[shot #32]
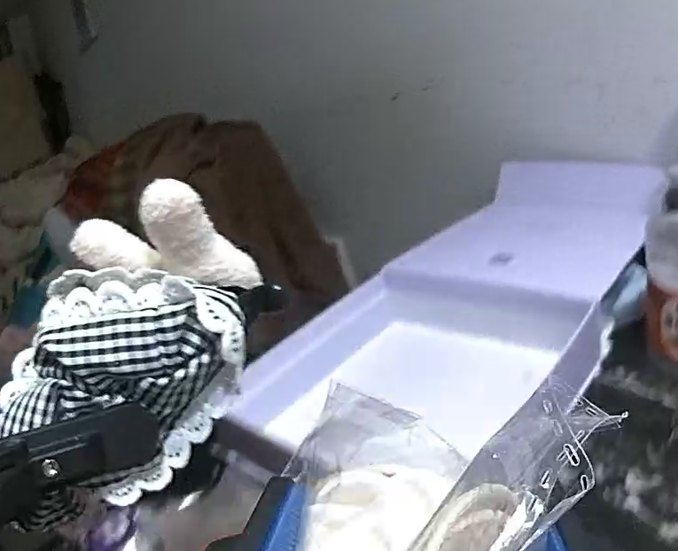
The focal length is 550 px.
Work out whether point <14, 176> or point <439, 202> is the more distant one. Point <14, 176>.
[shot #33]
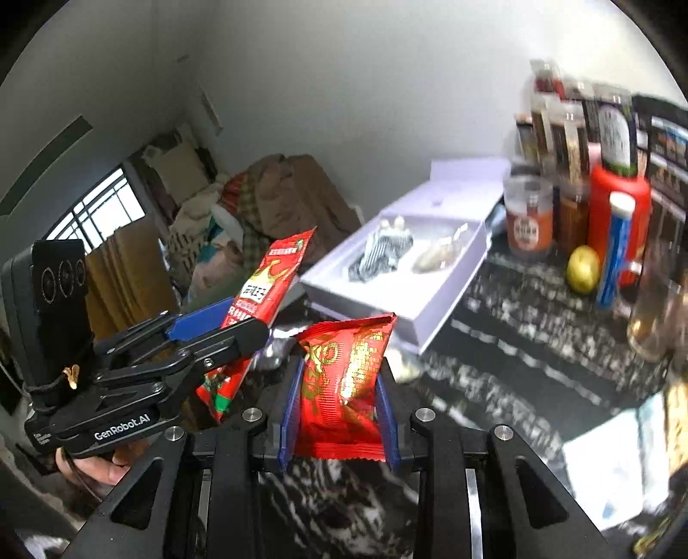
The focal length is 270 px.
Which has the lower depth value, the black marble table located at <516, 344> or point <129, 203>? The black marble table located at <516, 344>.
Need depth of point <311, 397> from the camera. Approx. 10.0 cm.
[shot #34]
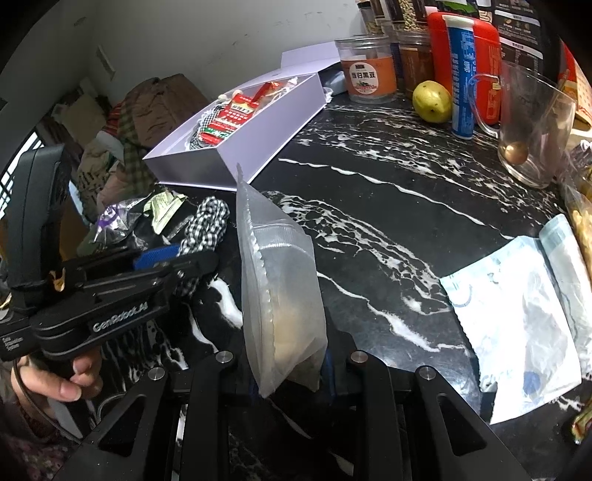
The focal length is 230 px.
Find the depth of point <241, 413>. Approx. 10.8 cm.
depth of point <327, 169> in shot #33 Approx. 103.5 cm.
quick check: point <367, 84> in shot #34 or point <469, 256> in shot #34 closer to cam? Point <469, 256> in shot #34.
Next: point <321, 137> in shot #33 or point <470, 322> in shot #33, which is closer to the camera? Point <470, 322> in shot #33.
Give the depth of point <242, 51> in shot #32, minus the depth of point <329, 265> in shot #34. 92.8 cm.
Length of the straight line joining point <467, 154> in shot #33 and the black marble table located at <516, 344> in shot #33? Approx. 49.9 cm.
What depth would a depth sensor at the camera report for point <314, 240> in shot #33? Approx. 95.5 cm.
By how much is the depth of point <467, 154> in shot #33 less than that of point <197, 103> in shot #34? 21.1 cm.
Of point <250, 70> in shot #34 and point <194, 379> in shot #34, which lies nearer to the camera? Point <194, 379> in shot #34.
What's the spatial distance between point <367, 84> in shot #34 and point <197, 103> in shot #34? Approx. 79.9 cm.
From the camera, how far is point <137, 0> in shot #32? Approx. 138.8 cm.
